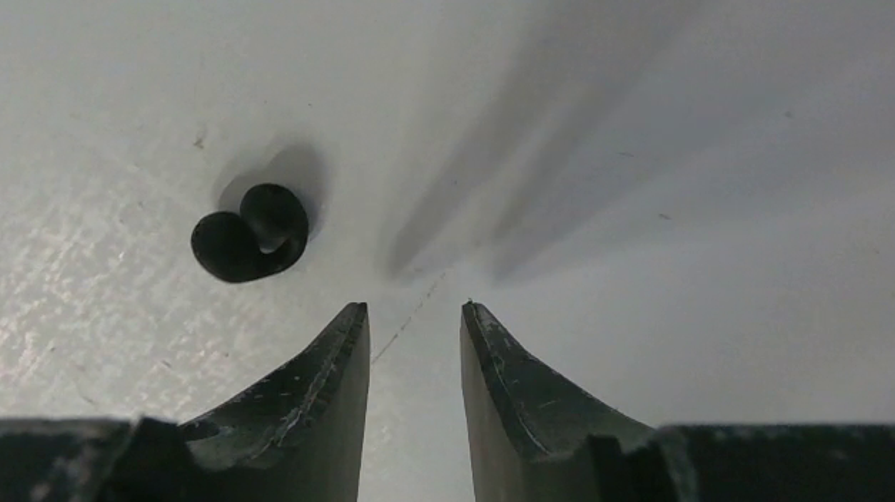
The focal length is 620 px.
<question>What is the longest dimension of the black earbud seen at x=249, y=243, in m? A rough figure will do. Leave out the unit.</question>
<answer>0.03</answer>
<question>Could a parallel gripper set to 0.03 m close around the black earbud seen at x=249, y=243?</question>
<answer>Yep</answer>
